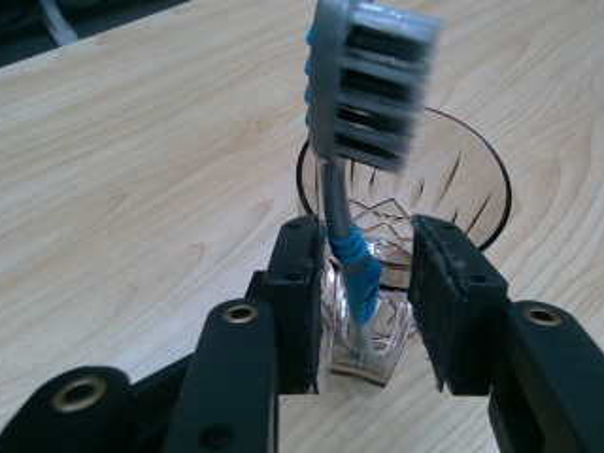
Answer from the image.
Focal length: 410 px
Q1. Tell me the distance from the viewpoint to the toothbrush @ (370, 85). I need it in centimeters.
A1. Close to 6.4 cm.

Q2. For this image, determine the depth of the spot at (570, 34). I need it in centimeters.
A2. Estimated at 36.9 cm.

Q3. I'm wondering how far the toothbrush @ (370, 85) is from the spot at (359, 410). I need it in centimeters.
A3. About 17.3 cm.

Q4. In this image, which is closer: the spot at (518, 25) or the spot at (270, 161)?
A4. Pretty sure it's the spot at (270, 161).

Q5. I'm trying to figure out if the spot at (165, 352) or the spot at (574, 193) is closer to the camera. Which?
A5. Pretty sure it's the spot at (165, 352).

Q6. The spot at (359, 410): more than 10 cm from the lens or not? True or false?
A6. true

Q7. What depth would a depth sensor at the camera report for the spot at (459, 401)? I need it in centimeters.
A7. 19.7 cm or so.

